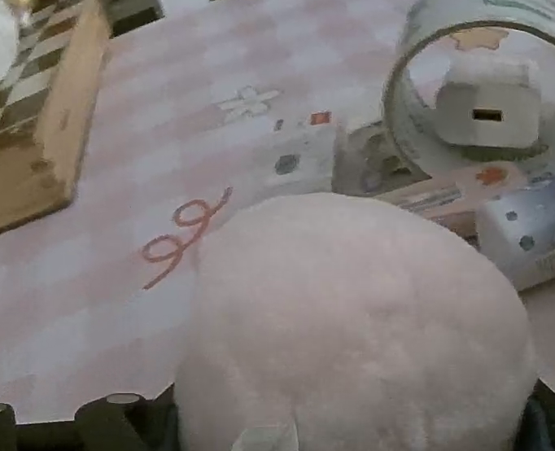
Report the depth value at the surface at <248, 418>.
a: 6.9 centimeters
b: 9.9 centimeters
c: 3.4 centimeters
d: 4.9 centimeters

b

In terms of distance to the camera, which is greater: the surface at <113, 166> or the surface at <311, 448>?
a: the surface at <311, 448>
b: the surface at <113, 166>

b

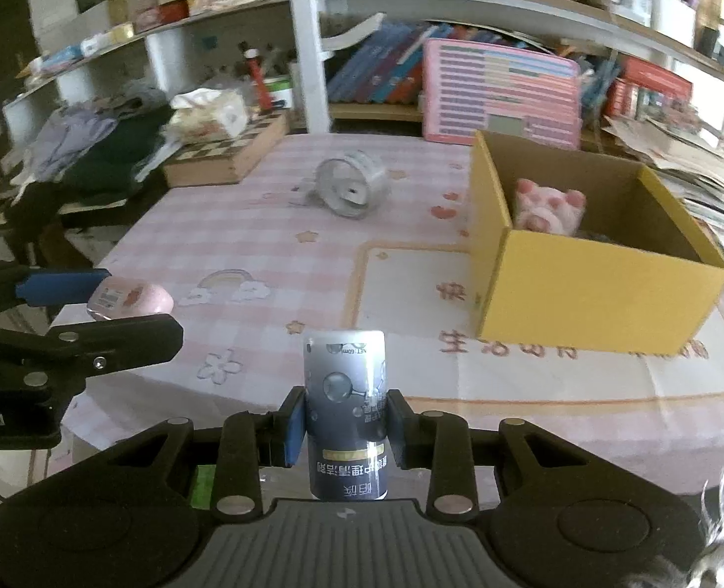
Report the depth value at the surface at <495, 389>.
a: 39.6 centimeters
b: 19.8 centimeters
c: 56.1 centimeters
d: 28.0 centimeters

d

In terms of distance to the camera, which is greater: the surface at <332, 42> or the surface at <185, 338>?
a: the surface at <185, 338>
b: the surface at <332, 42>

b

